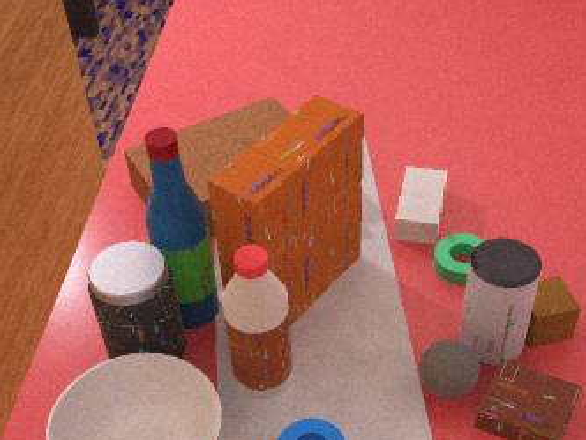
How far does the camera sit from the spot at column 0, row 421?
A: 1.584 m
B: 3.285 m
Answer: A
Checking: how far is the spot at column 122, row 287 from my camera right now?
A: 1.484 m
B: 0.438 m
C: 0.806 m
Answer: C
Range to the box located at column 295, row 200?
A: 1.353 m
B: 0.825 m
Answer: B
